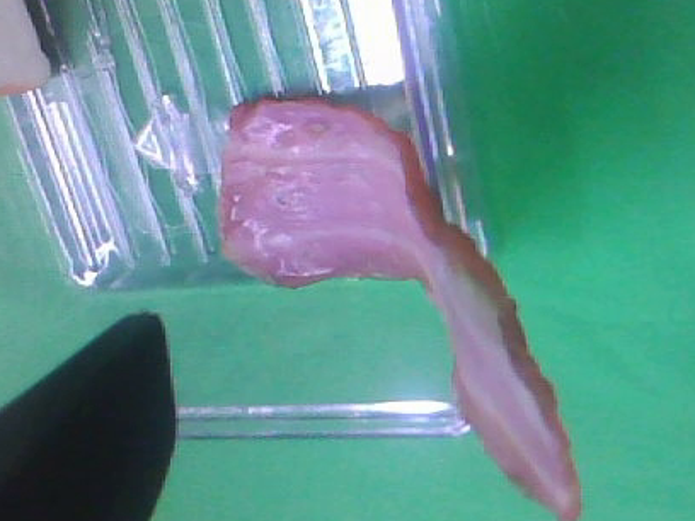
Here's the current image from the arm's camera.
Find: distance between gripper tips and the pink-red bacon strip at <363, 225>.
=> About 3.0 inches.
